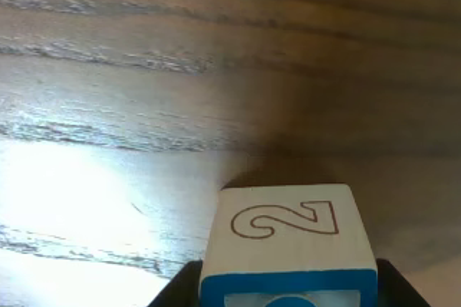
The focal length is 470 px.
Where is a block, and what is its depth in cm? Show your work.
Pixel: (290, 276)
Opposite edges: (200, 285), (376, 285)
Span in the image = 376 - 200 = 176 px
Actual span ≈ 2.9 cm
Depth = focal length * actual span / span in the image = 470 * 2.9 / 176 = 7.7 cm
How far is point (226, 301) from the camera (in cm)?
7.8
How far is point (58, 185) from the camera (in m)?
0.103
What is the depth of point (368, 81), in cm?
9.7
